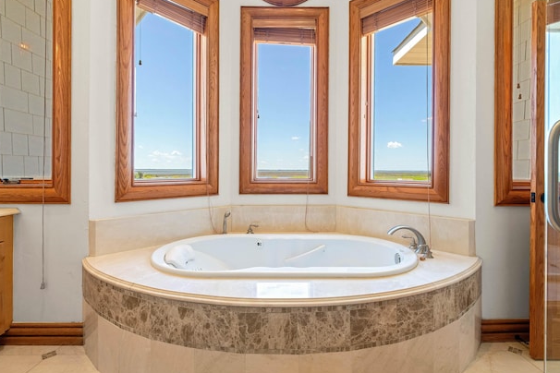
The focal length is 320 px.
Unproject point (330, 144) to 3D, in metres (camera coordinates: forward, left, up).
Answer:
(2.57, -0.41, 0.34)

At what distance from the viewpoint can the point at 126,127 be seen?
1.99 metres

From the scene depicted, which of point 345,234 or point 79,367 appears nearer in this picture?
point 79,367

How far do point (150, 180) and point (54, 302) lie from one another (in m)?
0.90

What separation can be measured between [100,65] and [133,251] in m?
1.13

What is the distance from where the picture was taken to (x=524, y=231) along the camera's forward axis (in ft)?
6.31

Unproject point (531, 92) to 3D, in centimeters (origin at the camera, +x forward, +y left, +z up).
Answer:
(175, -142, 53)

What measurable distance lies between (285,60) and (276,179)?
101cm

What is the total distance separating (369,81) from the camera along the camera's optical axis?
2.50 m

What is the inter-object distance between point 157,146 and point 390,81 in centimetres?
184

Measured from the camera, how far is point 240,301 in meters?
1.23

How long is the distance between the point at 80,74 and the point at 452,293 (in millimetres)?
2298

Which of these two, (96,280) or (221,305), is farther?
(96,280)

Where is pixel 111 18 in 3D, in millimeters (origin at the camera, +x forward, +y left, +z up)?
(1907, 1018, 1019)

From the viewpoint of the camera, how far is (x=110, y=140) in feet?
6.35

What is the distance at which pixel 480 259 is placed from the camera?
6.06 feet

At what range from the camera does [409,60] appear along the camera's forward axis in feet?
7.67

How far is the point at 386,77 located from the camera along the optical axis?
96.5 inches

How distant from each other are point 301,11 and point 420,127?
4.32 feet

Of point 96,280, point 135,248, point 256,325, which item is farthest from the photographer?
point 135,248

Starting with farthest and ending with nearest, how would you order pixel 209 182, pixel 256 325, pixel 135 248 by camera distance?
pixel 209 182, pixel 135 248, pixel 256 325

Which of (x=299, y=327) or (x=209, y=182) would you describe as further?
(x=209, y=182)

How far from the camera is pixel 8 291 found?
1.82m
